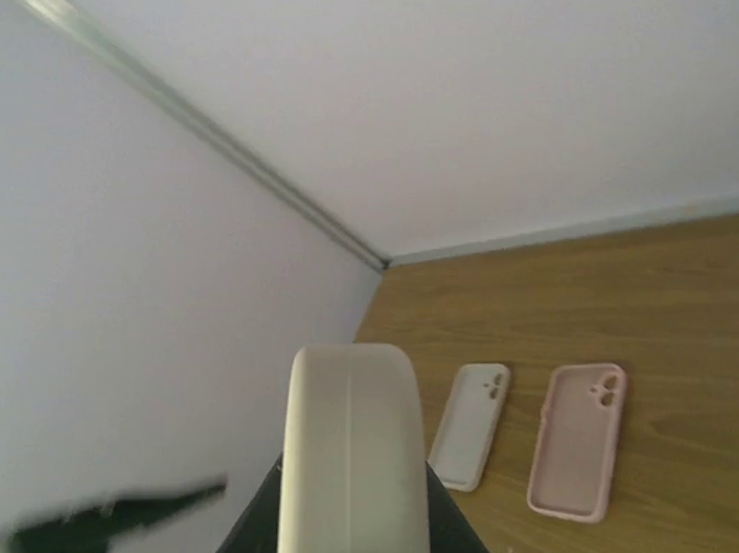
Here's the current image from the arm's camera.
range to the empty white case at column 469, row 427 ... 64 centimeters
range to the pink case at column 579, row 440 ... 53 centimeters
range to the spot at pixel column 7, row 388 ... 70 centimeters
